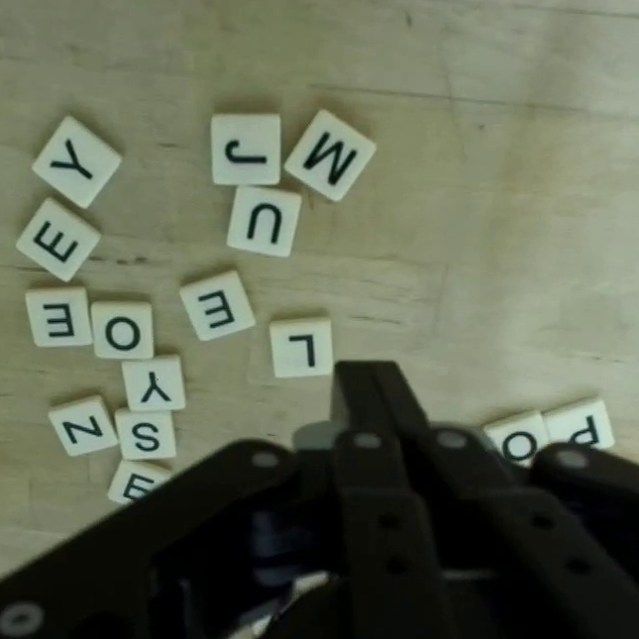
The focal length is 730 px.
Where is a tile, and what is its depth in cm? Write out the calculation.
Pixel: (78, 160)
Opposite edges: (48, 141), (104, 183)
Size in pixels = sqrt((104 - 48)^2 + (183 - 141)^2) = 70 px
Actual size ≈ 1.9 cm
Distance = focal length * actual size / size in pixels = 730 * 1.9 / 70 = 19.8 cm
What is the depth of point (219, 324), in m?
0.221
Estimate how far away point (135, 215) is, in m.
0.211
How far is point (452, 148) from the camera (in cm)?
19.8
